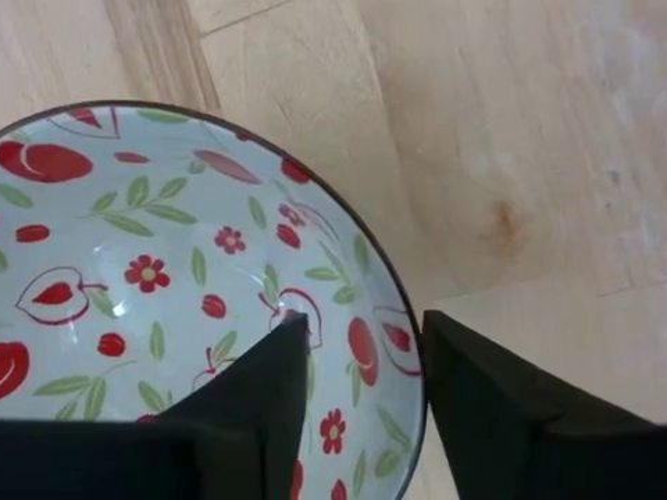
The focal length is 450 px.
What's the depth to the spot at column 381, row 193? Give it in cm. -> 13.5 centimetres.
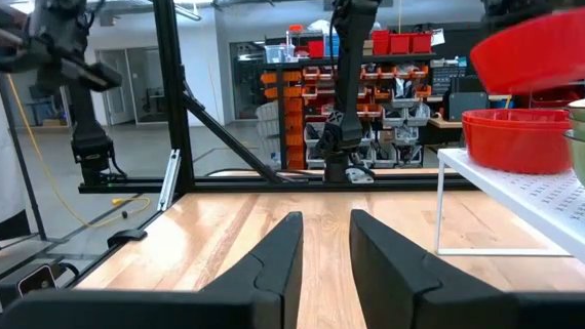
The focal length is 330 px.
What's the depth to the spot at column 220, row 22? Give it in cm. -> 461.1 centimetres.
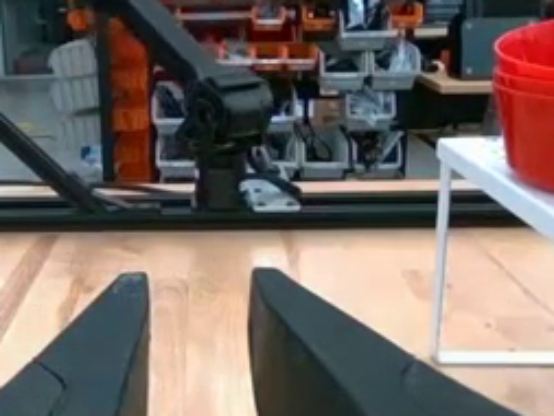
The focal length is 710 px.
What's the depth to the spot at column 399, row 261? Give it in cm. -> 70.2 centimetres.
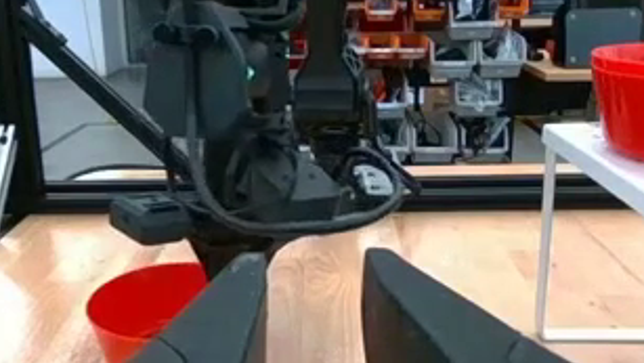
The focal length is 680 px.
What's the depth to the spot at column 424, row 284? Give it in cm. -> 9.3 centimetres.
